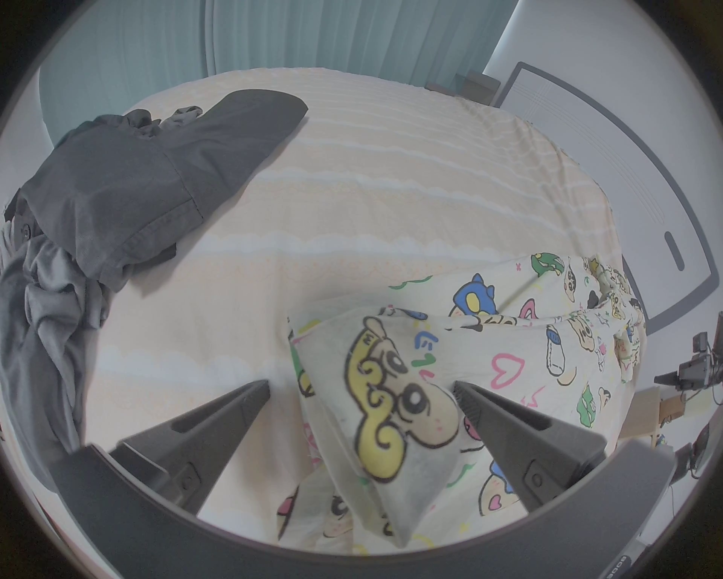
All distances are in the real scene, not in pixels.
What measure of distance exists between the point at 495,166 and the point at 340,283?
38.5 centimetres

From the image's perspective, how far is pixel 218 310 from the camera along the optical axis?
90 millimetres

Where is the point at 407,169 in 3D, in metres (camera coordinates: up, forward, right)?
(0.130, 0.187, 0.050)

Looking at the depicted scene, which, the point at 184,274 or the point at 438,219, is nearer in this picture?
the point at 184,274

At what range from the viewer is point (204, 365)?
0.253 ft

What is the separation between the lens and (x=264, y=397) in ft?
0.25

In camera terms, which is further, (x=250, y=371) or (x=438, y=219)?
(x=438, y=219)

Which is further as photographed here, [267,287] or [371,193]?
[371,193]

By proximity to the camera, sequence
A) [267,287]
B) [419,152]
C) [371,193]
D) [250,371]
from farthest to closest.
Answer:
[419,152] > [371,193] > [267,287] > [250,371]

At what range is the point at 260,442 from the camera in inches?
2.69

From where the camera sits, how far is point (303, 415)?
78 mm

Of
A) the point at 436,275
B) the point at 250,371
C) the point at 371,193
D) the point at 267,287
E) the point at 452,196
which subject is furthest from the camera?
the point at 452,196

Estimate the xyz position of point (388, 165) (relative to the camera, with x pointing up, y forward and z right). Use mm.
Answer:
(130, 182, 29)

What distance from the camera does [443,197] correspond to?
0.17 m

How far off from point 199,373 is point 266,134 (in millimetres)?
208

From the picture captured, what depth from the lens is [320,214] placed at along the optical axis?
0.432ft

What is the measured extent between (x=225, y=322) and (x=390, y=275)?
98 mm

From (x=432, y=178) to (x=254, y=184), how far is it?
0.580 feet

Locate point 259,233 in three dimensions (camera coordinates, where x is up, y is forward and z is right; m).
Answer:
(0.036, 0.116, -0.066)

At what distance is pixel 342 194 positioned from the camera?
146 millimetres

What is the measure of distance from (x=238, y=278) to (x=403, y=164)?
0.646 ft

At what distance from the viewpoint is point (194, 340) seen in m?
0.08

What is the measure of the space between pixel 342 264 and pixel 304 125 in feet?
0.74
